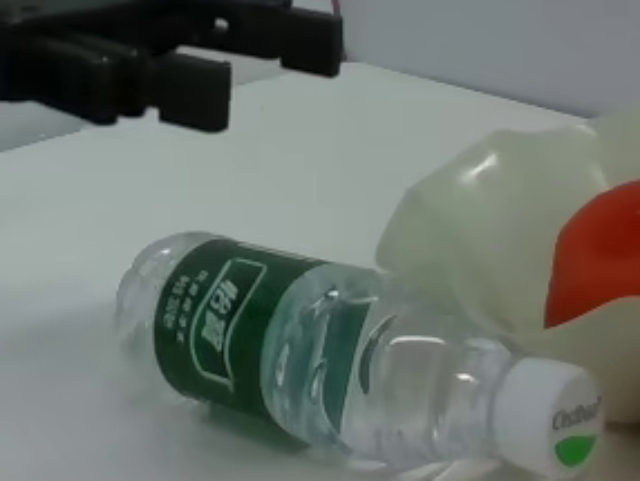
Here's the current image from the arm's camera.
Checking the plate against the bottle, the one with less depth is the bottle.
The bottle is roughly 0.060 m across.
